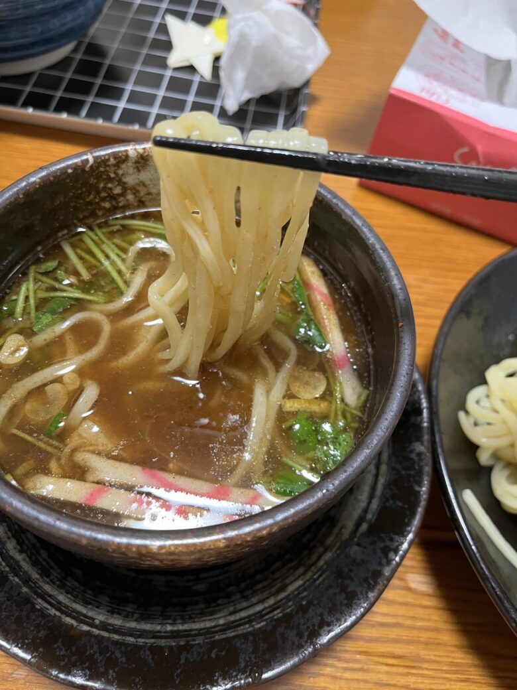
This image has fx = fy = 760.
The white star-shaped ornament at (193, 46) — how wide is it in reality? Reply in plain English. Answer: The estimated width of the white star-shaped ornament at (193, 46) is 0.030 m.
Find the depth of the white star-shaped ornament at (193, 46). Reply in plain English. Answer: The white star-shaped ornament at (193, 46) appears at a camera distance of 0.345 m.
